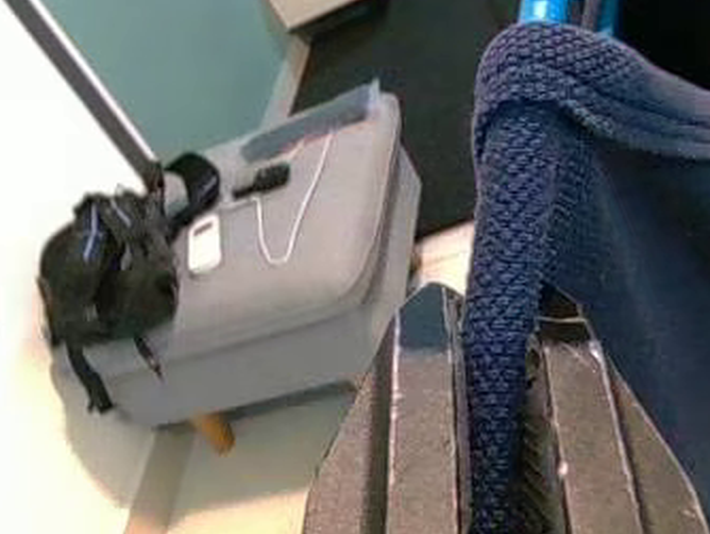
Prompt: Of the two, the point seen at (x=511, y=332) and the surface at (x=128, y=237), which is closest to the camera?
Response: the point seen at (x=511, y=332)

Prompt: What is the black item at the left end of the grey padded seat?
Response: A black bag with straps

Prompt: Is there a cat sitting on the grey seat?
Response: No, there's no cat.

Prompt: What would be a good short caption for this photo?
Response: Gripper holding navy fabric near a grey ottoman

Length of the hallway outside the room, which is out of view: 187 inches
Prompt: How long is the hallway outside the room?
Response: 187 inches

